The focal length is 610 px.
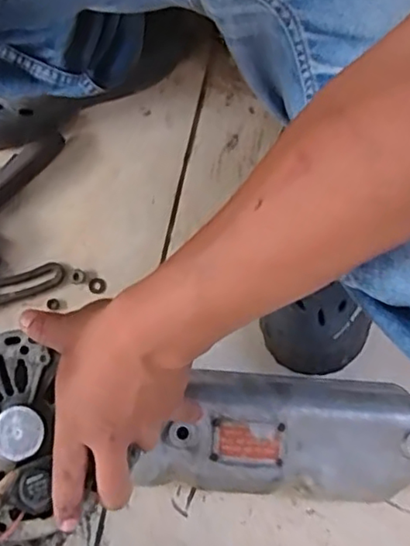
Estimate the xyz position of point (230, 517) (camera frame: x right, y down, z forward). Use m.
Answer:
(0.026, 0.252, 0.655)

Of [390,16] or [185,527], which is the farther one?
[185,527]

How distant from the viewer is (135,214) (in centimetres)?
67.9

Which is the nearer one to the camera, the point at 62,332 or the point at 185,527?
the point at 62,332

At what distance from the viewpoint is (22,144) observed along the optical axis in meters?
0.660

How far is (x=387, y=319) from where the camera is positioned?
31.5 cm

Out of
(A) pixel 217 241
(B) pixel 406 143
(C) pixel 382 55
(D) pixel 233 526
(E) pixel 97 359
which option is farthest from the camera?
(D) pixel 233 526

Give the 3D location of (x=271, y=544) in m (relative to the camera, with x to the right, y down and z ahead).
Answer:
(0.067, 0.277, 0.652)

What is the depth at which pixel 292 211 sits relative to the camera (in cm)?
26.3

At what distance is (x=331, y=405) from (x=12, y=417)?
1.024ft

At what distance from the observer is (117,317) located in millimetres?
336

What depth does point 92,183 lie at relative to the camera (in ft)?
2.231

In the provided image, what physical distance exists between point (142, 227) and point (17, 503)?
0.344 m

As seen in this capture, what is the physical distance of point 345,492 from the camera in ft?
1.947

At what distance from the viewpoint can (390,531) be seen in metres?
0.663

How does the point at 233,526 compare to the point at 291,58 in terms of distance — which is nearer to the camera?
the point at 291,58

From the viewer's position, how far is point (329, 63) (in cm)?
34.2

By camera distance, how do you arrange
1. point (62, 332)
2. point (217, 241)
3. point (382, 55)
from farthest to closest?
point (62, 332) > point (217, 241) > point (382, 55)

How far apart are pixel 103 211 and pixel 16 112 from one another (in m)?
0.142

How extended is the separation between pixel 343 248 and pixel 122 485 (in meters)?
0.237

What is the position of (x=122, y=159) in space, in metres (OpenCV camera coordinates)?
(-0.094, -0.129, 0.683)

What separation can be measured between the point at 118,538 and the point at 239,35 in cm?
50.9

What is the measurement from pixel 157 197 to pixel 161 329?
0.380 meters
